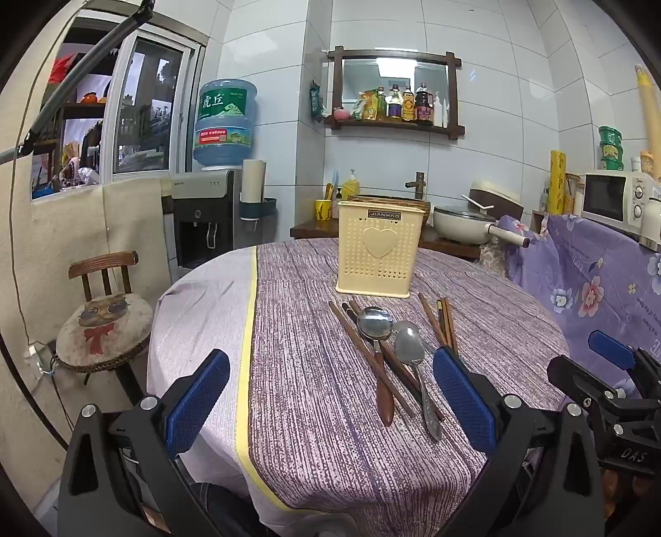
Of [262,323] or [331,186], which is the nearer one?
[262,323]

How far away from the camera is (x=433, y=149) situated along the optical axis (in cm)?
118.6

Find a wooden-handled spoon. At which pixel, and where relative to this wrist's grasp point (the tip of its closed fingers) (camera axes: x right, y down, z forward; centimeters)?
(374, 324), offset (5.4, 2.4, 17.7)

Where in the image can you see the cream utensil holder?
(379,247)

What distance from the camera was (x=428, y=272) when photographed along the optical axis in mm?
546

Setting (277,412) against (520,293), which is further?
(520,293)

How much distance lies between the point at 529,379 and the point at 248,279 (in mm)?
495

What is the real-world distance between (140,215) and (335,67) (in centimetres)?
129.9

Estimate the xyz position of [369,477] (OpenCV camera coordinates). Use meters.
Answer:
(0.028, 0.146, 0.140)

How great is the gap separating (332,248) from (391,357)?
481mm

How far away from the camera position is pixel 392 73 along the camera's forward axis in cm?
107.5

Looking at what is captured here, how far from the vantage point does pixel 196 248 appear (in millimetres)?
981

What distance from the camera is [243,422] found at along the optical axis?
182 millimetres

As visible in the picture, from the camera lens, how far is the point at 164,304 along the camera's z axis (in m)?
0.355

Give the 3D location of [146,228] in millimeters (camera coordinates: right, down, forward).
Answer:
(-749, -199, 810)

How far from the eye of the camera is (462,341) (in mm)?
309

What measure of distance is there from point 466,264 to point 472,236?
28.5 cm

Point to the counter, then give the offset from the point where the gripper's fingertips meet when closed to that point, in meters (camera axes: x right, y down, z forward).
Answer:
(314, 413), offset (-0.015, 0.086, 0.070)

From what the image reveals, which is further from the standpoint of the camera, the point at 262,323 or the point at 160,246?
the point at 160,246

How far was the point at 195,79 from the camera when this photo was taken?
2.670 feet

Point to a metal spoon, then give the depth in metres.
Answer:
[410, 351], 0.278 metres
